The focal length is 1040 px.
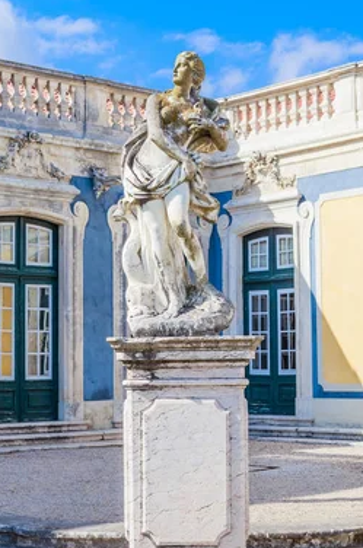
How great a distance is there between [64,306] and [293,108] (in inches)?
146

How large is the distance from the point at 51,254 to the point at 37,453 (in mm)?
2555

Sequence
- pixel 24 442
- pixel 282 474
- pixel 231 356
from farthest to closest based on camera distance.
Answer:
pixel 24 442 → pixel 282 474 → pixel 231 356

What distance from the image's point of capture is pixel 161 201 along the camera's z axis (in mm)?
4265

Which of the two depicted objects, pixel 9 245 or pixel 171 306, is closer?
pixel 171 306

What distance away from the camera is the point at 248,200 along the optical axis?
13.0 meters

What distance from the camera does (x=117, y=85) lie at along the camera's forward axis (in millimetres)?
13106

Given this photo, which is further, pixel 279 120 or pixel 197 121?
pixel 279 120

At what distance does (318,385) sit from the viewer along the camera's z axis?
12.2 metres

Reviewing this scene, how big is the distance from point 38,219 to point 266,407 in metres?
3.63

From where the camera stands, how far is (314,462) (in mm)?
9877

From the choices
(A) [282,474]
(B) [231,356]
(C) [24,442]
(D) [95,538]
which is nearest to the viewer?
(B) [231,356]

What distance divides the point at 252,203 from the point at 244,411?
30.5ft

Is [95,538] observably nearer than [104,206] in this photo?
Yes

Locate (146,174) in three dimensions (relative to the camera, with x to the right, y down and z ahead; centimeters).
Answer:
(-14, -41, 427)

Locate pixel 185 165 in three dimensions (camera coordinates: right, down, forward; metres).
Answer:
(0.02, -0.44, 4.24)

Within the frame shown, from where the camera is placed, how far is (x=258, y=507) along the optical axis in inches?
272

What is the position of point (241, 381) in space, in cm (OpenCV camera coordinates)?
(22, 39, 377)

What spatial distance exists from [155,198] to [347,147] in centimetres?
815

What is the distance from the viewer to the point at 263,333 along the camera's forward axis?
13.2 m

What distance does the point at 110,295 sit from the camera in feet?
41.6

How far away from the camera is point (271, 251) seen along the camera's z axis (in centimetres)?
1296

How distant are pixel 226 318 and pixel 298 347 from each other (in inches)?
337
